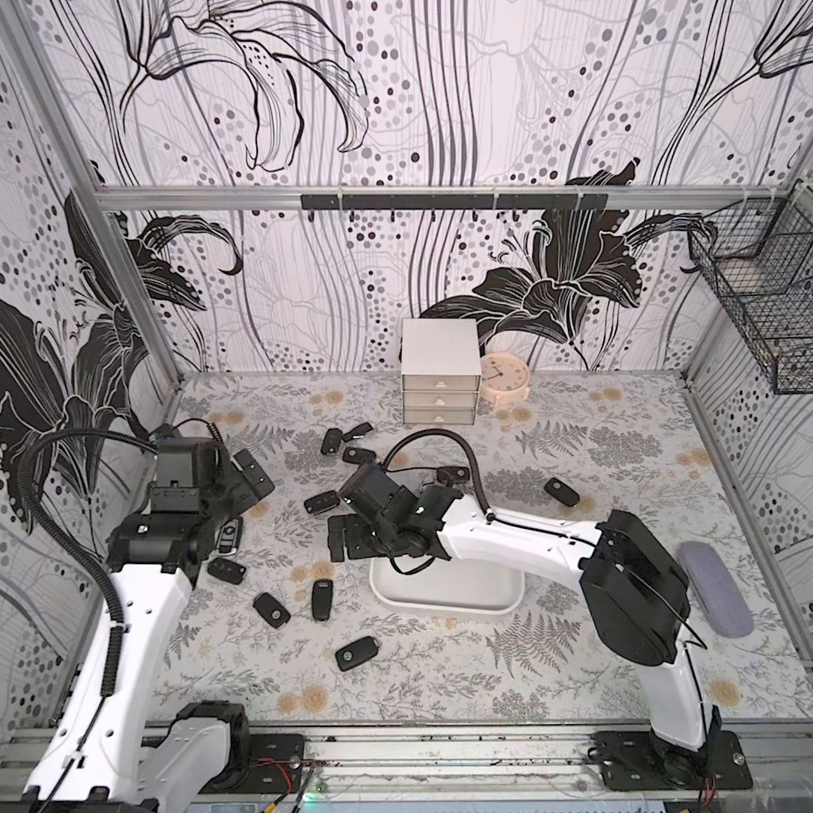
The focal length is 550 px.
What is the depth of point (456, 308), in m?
1.145
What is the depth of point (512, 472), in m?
1.068
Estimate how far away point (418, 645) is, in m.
0.859
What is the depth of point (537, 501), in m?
1.024
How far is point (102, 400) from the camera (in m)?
1.003
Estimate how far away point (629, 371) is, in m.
1.271
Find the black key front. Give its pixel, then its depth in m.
(353, 654), 0.832 m
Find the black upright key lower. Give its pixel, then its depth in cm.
(322, 589), 90.3 cm
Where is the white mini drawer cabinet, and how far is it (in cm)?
(441, 356), 106.9 cm
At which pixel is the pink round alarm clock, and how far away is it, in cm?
(503, 375), 119.6 cm
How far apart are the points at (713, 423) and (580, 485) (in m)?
0.389
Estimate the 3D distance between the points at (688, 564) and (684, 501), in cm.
15.2
